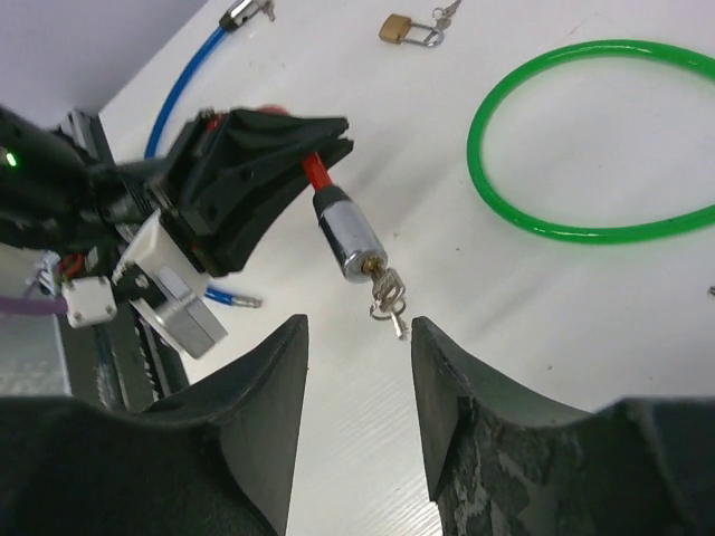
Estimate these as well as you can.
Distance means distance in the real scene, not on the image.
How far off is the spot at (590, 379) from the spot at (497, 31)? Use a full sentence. The direct distance between the spot at (497, 31) and the spot at (590, 379) works out to 13 inches.
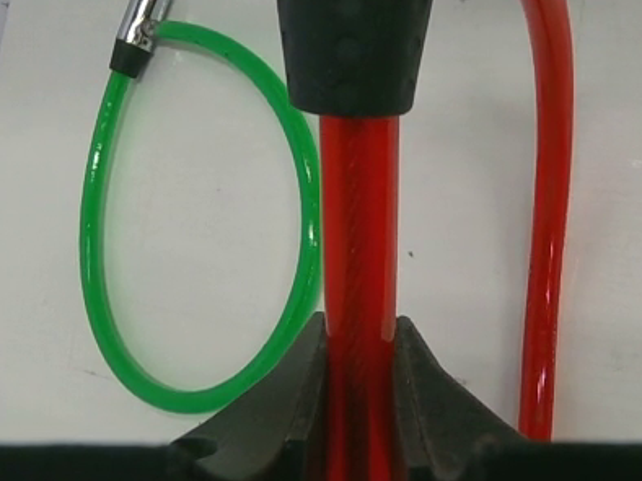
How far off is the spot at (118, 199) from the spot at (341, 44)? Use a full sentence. The direct distance between the spot at (341, 44) and the spot at (118, 199) works out to 14 inches.
